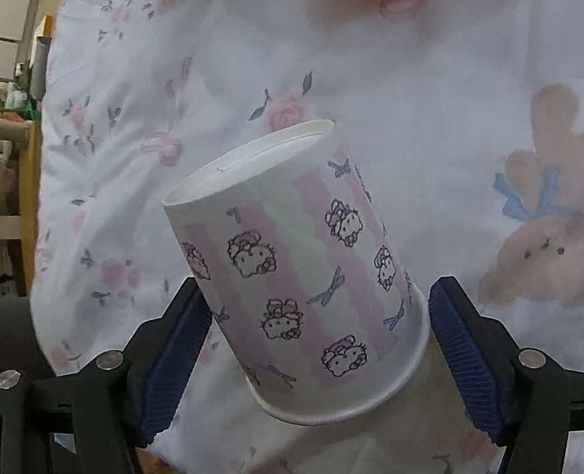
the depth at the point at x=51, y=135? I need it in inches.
11.0

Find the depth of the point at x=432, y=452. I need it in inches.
4.8

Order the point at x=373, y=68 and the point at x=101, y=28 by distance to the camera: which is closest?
point at x=373, y=68

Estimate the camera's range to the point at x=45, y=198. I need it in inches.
11.0

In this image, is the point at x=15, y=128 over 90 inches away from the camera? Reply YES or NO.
NO

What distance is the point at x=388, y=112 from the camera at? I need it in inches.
5.4

